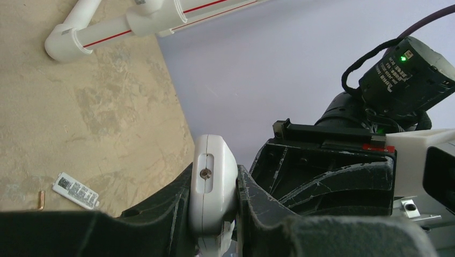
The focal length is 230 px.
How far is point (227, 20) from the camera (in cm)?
68.6
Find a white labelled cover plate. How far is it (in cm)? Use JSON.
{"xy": [212, 194], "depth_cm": 9.6}
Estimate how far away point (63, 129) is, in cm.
28.5
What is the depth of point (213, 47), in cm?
71.2
